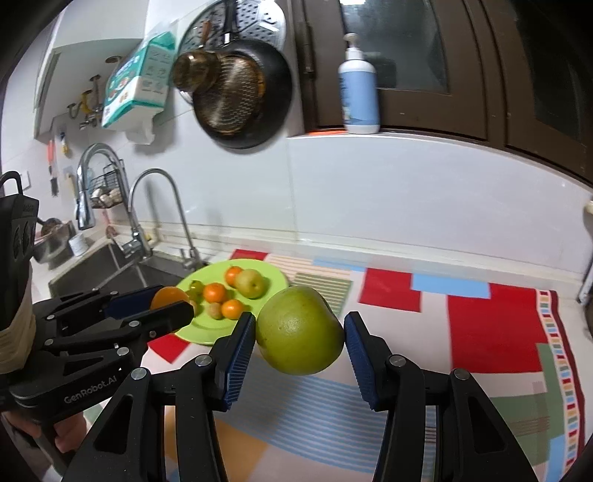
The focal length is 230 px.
### If only the right half of the picture were blacked out, would the plate at (204, 330) be mostly blacked out too?
no

### Which border of the image, right or left, is nearer to the plate at (204, 330)?
left

